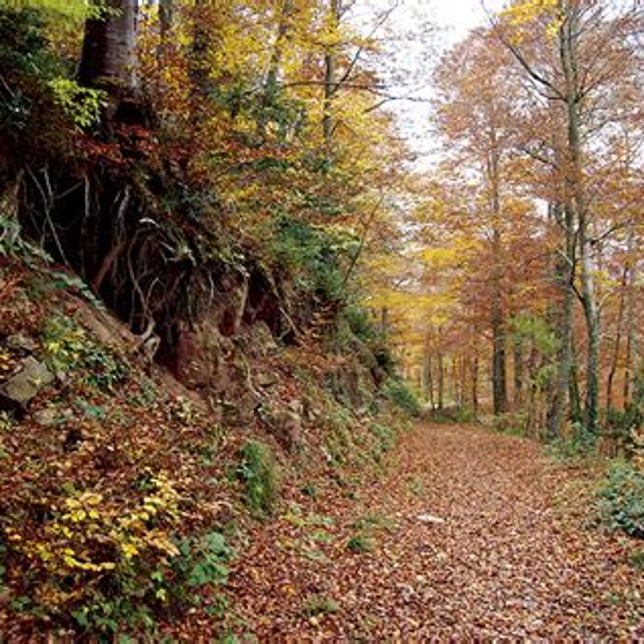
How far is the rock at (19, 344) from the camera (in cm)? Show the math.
Edge pixels: (7, 337), (36, 349)
Real size ≈ 27.6 cm
Size in the image = √((36 - 7)² + (349 - 337)²) = 31 px
Focal length ≈ 500 px
Depth = focal length · real size / size in the image = 500 · 27.6 / 31 = 445.2 cm
